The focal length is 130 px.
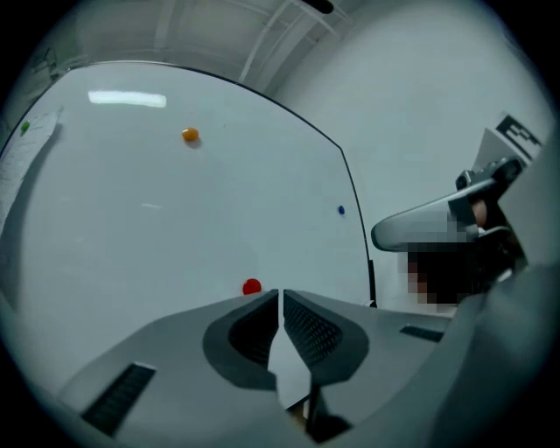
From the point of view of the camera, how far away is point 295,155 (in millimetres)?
329

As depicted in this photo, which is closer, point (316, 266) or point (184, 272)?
point (184, 272)

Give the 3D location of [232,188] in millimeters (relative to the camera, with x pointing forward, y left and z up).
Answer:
(201, 78, 57)

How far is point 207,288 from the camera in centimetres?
14.5

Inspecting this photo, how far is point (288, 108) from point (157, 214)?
518mm

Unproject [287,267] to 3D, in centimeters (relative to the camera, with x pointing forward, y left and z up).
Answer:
(22.7, -1.2, -7.7)

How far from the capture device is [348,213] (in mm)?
439

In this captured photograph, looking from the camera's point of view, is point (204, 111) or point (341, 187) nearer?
point (204, 111)

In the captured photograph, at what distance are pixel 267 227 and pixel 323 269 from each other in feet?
0.544

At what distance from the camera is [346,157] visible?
624 millimetres

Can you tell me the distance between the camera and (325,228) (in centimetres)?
32.7

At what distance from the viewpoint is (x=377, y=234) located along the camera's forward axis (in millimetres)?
90

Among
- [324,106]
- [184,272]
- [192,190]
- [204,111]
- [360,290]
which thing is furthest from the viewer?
[324,106]

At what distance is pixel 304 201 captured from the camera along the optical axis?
11.81 inches

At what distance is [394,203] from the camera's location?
0.439 metres

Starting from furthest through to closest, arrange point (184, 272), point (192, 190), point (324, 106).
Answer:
1. point (324, 106)
2. point (192, 190)
3. point (184, 272)

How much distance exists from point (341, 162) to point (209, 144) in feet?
1.803

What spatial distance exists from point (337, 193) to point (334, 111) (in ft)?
2.337

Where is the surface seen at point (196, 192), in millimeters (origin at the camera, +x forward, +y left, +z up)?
(166, 119, 45)

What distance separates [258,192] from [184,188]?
0.119 metres

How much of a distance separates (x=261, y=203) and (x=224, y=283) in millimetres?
139

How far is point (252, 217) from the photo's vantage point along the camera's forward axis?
210mm

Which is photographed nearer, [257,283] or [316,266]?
[257,283]
